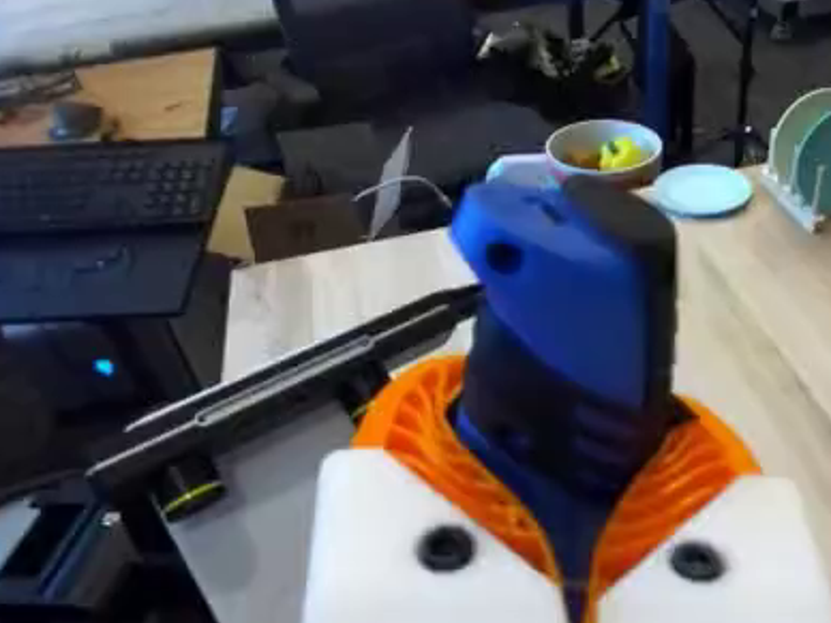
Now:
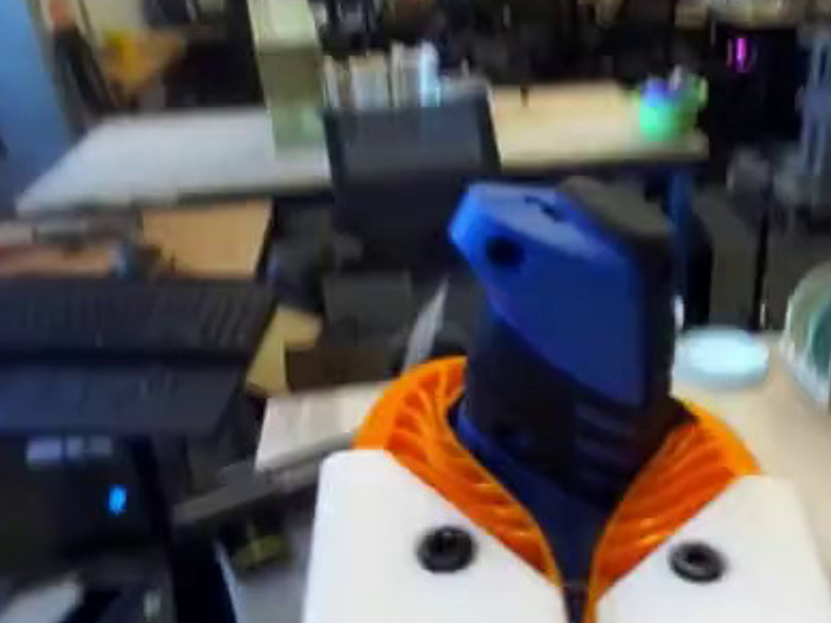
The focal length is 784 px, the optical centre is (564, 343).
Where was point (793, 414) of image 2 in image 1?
[777, 241]
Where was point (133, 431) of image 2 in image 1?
[95, 313]
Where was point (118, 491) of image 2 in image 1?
[102, 358]
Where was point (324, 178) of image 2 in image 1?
[270, 17]
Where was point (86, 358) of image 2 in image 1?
[36, 238]
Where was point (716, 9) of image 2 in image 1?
out of view
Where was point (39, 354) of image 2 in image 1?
out of view
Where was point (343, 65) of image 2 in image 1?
out of view
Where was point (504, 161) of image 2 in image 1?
out of view
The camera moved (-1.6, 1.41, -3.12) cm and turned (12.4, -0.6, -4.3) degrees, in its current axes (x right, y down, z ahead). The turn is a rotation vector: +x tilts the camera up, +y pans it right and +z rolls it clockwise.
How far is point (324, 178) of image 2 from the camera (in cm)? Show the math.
Same point in image 1: (270, 17)
Lens distortion: small
Corrected for the turn = (270, 17) rotated by (-12.4, 0.6, 4.3) degrees = (315, 184)
Parallax in x = 315 - 324 = -9 px, too small to triangulate
Depth ~ 213.1 cm
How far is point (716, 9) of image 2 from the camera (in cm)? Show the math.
Same point in image 1: out of view, so can't triangulate
Depth ~ 392.8 cm
